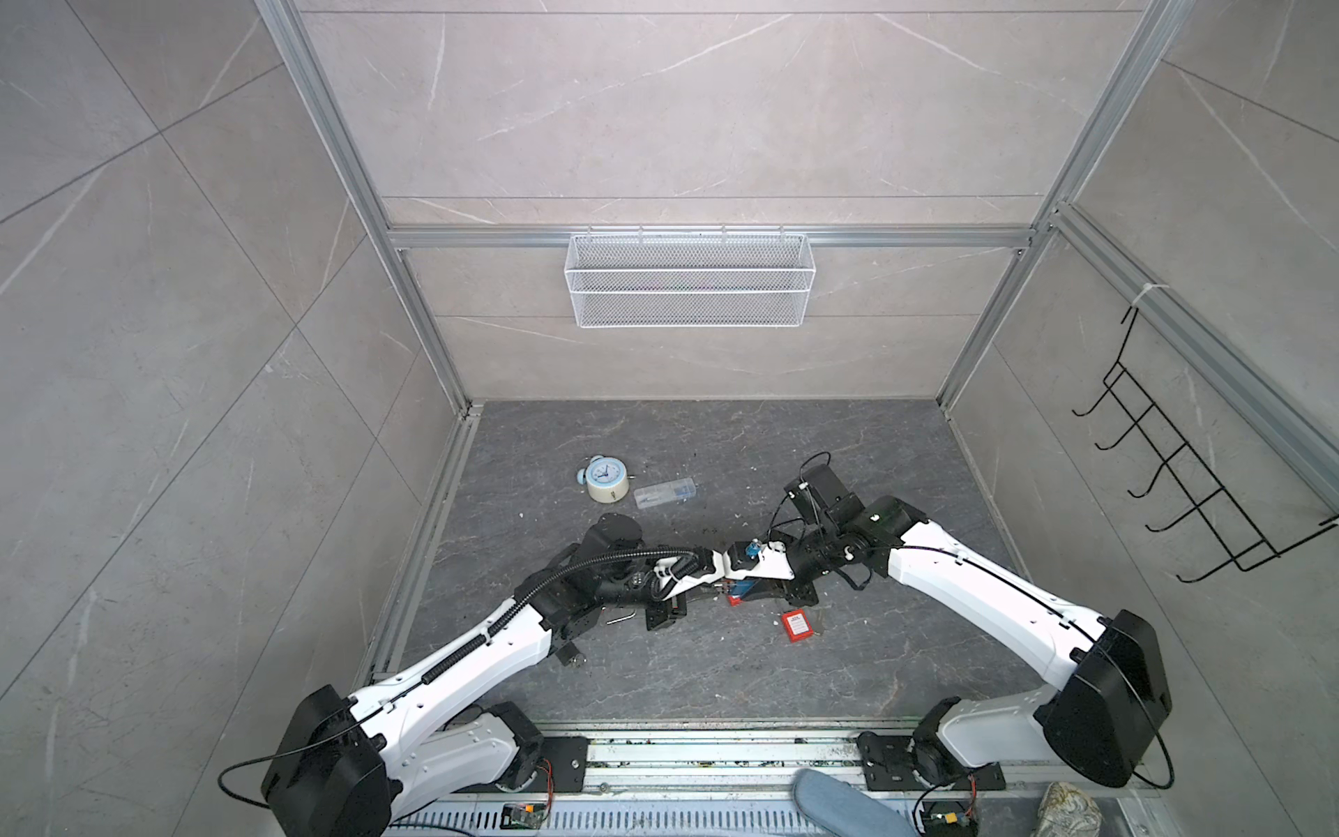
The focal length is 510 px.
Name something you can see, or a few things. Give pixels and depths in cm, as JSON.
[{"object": "red padlock right outer", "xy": [796, 626], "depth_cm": 87.6}, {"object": "patterned shoe", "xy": [1065, 810], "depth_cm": 68.9}, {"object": "white wire basket", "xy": [736, 288], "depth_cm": 95.6}, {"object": "blue slipper", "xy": [836, 808], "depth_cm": 69.5}, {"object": "black wire hook rack", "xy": [1248, 547], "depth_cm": 58.3}]
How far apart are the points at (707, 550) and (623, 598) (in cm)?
12.3
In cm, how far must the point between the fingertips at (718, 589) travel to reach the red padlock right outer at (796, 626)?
23.1
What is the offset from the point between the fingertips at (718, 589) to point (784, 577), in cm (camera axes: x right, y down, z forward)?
8.2, -3.4, -6.2
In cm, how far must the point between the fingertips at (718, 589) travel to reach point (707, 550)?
12.8
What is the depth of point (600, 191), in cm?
88.9
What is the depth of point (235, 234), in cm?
63.8
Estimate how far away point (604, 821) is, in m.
0.713
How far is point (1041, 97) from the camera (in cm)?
78.7
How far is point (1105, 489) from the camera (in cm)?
83.2
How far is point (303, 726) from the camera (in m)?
0.416
